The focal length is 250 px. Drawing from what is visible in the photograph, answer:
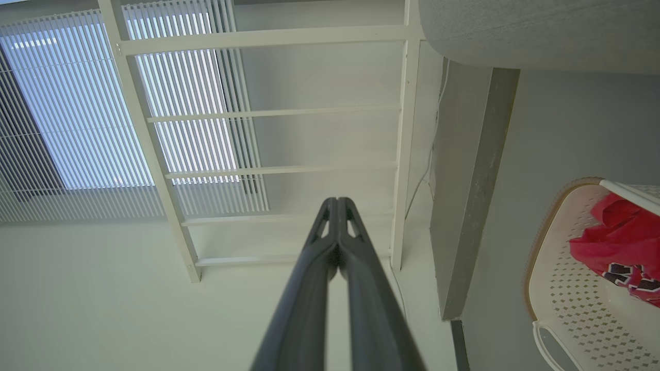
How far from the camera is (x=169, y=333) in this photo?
991 millimetres

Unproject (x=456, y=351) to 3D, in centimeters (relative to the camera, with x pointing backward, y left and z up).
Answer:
(-94.3, -47.9, -63.4)

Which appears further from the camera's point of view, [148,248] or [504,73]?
[148,248]

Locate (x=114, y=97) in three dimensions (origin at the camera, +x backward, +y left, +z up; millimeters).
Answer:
(-993, 881, 357)

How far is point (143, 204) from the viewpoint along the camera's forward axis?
3.917 ft

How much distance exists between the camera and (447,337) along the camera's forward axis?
3.152 feet

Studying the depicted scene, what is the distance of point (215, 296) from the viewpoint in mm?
1045

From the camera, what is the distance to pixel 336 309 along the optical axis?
3.183 ft

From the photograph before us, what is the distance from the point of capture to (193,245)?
1.033 m

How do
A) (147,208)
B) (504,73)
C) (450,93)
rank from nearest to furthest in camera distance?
(504,73) → (450,93) → (147,208)

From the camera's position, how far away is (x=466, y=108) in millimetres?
746

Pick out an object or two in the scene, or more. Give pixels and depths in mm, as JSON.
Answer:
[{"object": "laundry basket", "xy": [577, 309], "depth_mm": 419}]

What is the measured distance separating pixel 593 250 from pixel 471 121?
0.471 meters

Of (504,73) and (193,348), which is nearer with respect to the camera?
(504,73)

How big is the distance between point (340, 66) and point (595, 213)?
0.849 meters

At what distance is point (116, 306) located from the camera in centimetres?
103.8

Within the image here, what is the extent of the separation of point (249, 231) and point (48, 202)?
1059 millimetres

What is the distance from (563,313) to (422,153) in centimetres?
73.8
